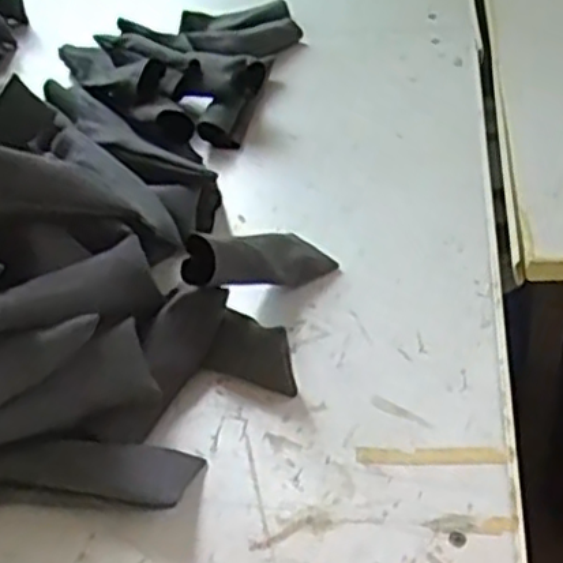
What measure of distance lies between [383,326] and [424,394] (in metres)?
0.05

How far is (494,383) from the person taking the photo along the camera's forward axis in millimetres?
458

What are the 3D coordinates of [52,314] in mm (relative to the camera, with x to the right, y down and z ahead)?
(-113, 16, 428)

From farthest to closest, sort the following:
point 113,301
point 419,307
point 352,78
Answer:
point 352,78 → point 419,307 → point 113,301

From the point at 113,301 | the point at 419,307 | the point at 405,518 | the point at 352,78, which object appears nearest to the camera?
the point at 405,518

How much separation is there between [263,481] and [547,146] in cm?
30.5

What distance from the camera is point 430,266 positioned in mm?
526

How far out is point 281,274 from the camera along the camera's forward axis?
1.665 ft

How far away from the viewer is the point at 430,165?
600 mm

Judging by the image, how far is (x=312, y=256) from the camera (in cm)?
53.4

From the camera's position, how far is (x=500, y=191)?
22.23 inches

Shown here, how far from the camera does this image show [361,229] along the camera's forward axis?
553 mm

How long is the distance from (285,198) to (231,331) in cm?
13.3

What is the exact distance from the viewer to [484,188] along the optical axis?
22.44 inches

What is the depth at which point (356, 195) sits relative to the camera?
58.1cm

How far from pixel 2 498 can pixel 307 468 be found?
159 millimetres

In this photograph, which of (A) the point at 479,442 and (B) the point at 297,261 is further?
(B) the point at 297,261

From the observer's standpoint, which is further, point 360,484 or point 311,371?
point 311,371

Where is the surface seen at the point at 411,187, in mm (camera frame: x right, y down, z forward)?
(92, -66, 582)

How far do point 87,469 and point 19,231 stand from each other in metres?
0.13

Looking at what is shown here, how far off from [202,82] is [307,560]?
38.8cm

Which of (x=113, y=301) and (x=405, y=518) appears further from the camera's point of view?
(x=113, y=301)

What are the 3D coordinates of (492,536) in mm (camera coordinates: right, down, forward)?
(101, 121, 400)
